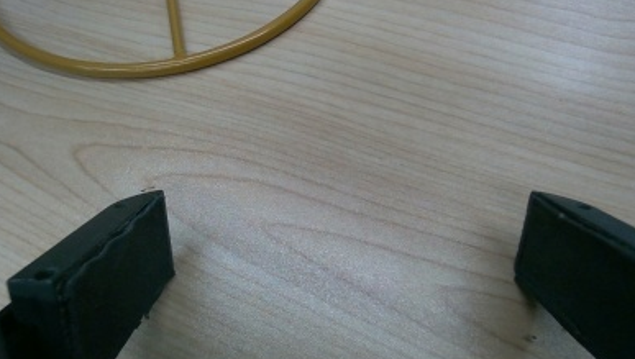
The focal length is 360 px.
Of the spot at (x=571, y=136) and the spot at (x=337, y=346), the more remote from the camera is the spot at (x=571, y=136).
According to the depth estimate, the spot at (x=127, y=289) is 2.5 inches from the camera.
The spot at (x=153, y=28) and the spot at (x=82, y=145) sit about 2.1 inches from each other.
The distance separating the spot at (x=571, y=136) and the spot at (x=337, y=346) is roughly 3.8 inches.
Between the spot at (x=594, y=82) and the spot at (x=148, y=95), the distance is 6.0 inches.
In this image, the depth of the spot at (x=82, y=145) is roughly 4.4 inches.
